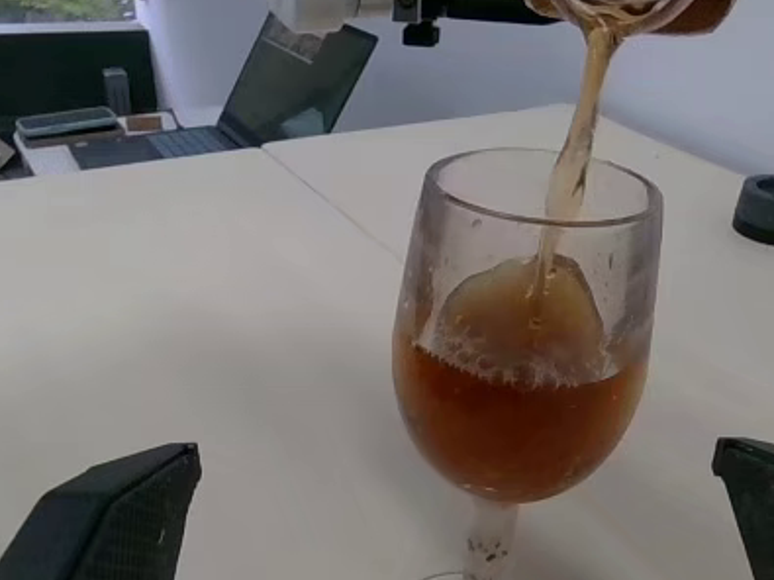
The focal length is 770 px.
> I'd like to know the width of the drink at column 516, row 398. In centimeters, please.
6.0 cm
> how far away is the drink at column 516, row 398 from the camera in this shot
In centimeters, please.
19.5 cm
